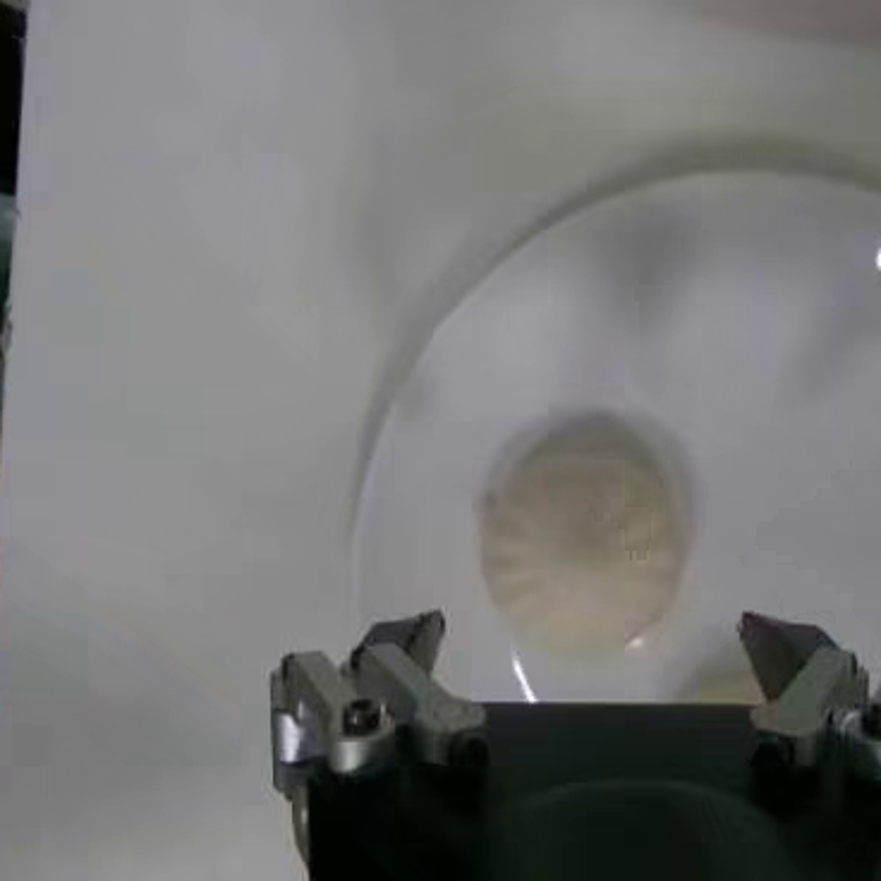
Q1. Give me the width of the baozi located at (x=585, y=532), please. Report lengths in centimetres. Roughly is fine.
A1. 8 centimetres

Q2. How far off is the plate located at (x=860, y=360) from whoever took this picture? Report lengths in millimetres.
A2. 324 millimetres

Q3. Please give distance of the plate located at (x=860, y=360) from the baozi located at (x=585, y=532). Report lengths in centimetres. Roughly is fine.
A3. 13 centimetres

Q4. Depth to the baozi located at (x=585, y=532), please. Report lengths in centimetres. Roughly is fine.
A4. 32 centimetres

